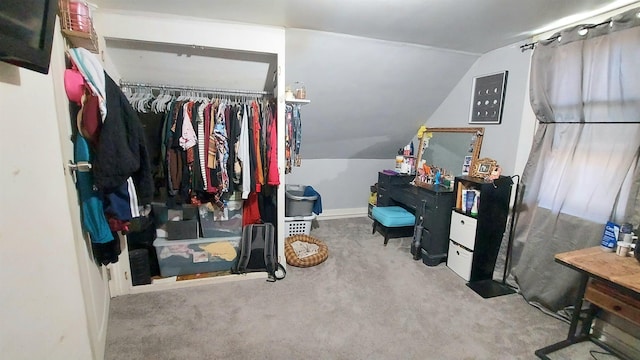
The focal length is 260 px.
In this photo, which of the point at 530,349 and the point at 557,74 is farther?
the point at 557,74

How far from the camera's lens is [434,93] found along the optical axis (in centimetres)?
309

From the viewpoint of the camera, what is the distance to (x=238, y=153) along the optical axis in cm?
211

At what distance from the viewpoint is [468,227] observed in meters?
2.35

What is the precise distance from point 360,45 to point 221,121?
4.58ft

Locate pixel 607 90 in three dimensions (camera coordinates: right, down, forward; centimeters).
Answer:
(187, -58, 171)

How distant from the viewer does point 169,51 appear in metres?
2.07

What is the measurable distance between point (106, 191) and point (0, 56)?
989mm

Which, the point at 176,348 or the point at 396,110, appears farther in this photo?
the point at 396,110

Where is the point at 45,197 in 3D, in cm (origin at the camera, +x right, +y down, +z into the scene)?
(-100, 6, 97)

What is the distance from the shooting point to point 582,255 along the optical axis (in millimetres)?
1567

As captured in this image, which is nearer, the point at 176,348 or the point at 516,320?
the point at 176,348

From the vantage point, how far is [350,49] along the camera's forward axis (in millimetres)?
2406

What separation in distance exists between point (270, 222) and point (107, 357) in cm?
141

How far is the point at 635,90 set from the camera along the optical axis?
1.58 metres

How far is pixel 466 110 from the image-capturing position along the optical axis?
9.45 ft

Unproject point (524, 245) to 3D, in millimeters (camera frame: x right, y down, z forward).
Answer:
(1703, 545, 2201)

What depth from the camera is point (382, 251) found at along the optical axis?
2930 mm

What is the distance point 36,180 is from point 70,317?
0.58 meters

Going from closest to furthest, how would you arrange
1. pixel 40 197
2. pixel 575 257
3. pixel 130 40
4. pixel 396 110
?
pixel 40 197, pixel 575 257, pixel 130 40, pixel 396 110

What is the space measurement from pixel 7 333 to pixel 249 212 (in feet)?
5.95

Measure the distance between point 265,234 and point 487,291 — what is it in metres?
1.96

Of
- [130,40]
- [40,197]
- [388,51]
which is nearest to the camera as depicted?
[40,197]
